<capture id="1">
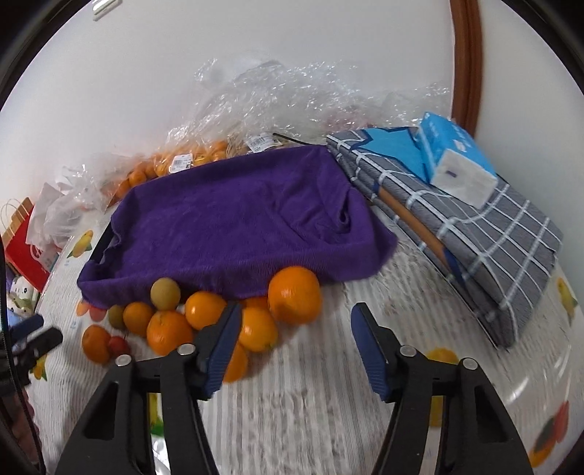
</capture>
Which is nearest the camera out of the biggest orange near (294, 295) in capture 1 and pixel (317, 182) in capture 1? biggest orange near (294, 295) in capture 1
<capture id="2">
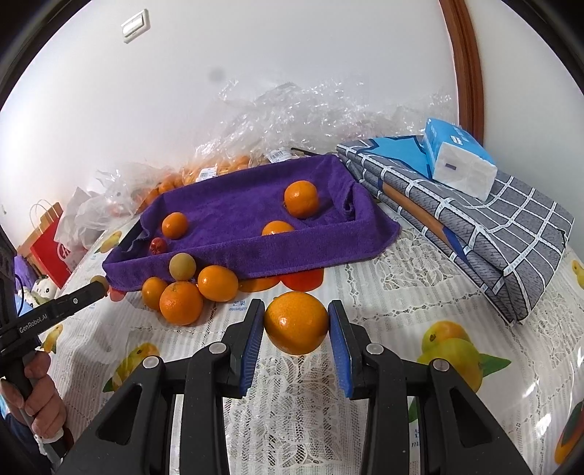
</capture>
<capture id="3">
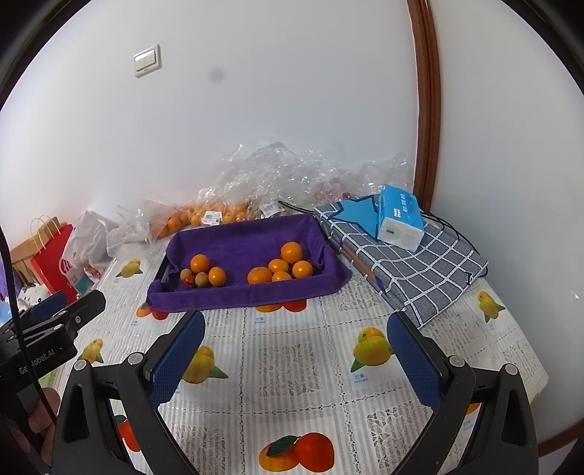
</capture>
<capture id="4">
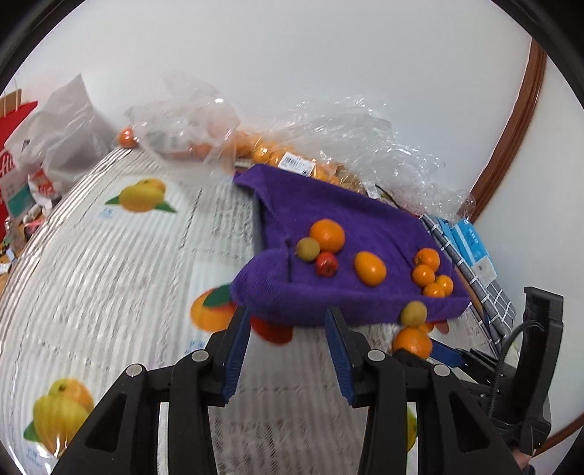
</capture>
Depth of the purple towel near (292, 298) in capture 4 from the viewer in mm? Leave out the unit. 159
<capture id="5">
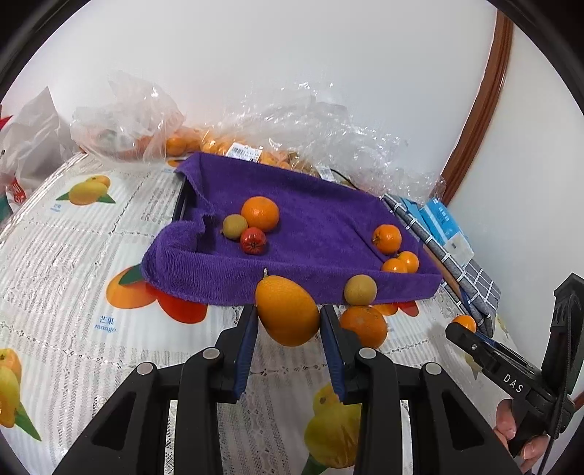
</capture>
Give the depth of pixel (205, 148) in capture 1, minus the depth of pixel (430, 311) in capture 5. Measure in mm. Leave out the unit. 110
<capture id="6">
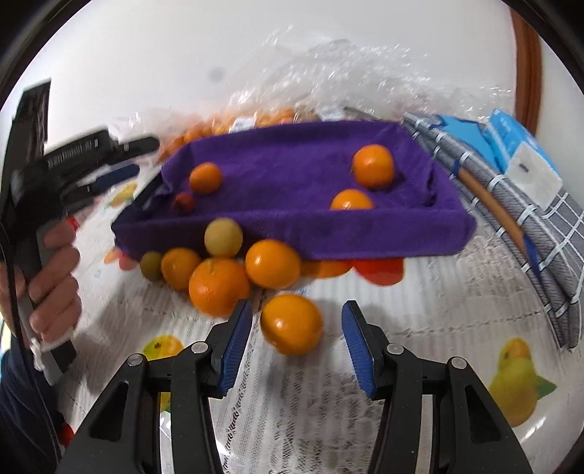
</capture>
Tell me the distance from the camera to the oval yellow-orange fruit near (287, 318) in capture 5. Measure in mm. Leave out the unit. 111
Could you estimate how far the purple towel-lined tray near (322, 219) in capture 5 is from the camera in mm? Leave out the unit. 312
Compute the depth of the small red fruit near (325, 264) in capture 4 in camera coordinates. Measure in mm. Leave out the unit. 218
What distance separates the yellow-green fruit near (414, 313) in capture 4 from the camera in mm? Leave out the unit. 188
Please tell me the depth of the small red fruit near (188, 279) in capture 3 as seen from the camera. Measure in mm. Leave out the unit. 378
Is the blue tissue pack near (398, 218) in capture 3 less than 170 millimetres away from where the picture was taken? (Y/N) N.
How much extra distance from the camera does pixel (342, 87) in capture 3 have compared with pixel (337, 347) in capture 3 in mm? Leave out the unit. 211
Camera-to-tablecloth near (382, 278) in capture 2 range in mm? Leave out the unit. 178
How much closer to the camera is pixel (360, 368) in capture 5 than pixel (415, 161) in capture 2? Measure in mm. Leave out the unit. 207
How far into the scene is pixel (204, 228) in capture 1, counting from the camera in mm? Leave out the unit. 254
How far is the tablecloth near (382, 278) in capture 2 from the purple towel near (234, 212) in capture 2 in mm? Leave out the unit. 223
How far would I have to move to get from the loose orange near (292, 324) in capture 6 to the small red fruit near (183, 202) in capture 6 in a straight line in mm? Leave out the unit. 177
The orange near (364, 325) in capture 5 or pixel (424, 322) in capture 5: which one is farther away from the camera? pixel (424, 322) in capture 5
